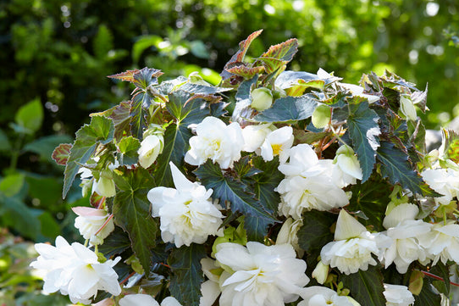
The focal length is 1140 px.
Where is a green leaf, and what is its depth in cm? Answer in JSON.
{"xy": [135, 213], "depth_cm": 141.0}
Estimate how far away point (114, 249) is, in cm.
147.3
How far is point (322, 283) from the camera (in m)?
1.391
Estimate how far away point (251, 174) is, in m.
1.404
